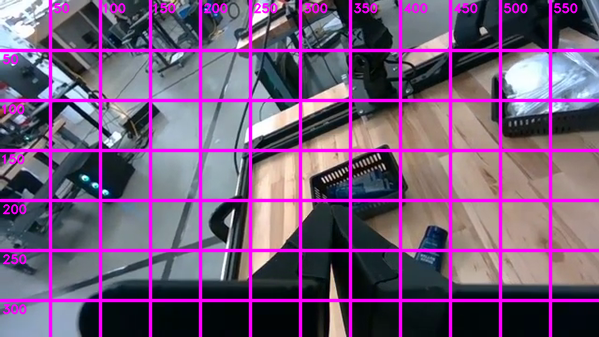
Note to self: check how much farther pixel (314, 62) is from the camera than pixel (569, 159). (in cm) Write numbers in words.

two hundred forty-two centimetres

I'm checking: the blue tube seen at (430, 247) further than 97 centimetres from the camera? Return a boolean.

false

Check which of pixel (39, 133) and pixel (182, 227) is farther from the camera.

pixel (39, 133)

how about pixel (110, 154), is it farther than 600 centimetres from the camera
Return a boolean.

false

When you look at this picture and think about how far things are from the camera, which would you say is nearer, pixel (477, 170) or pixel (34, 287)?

pixel (477, 170)

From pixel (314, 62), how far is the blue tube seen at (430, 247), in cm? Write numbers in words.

two hundred sixty-eight centimetres

